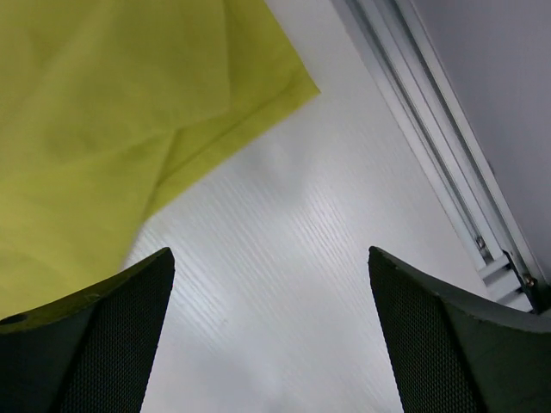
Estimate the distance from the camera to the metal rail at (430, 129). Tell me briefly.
Somewhere near 10.7 in.
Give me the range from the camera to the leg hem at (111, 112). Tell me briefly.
Somewhere near 8.9 in.
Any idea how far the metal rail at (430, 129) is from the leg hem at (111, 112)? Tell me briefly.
About 9.5 in apart.
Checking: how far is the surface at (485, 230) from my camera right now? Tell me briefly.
The depth is 12.0 in.
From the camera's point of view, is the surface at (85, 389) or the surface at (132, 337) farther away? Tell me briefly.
The surface at (132, 337) is deeper.
